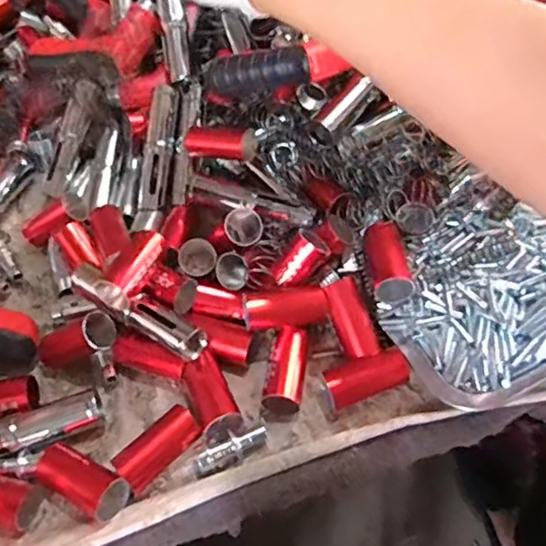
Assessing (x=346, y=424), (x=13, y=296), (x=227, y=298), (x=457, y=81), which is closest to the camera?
(x=457, y=81)

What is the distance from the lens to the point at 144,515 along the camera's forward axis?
1.290ft

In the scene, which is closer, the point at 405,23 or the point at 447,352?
the point at 405,23

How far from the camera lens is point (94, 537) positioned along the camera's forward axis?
1.259 ft

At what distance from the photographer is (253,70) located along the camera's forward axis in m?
0.485

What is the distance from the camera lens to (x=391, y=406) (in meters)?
0.436

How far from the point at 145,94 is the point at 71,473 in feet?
1.208

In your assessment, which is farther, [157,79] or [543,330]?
[157,79]

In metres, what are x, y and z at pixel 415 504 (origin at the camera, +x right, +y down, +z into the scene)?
(0.232, 0.376, 0.960)

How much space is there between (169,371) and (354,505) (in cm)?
63.2

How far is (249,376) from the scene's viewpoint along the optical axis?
464 mm

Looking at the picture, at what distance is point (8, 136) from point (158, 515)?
456 millimetres

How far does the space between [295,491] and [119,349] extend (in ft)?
0.567

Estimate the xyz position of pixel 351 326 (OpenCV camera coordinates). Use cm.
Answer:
(6.0, 4.1, 45.0)

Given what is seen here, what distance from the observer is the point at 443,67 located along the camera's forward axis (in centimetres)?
26.0

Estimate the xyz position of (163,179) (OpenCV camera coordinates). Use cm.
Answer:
(-10.6, -9.0, 55.8)

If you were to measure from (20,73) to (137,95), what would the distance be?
153 mm

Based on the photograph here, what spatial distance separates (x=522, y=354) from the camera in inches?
16.79

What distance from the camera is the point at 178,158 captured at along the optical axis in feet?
1.848

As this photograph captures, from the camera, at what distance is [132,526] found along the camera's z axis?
1.277 ft

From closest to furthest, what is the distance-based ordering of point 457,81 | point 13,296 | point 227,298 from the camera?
point 457,81
point 227,298
point 13,296

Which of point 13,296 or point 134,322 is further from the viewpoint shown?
point 13,296

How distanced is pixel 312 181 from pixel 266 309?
137mm
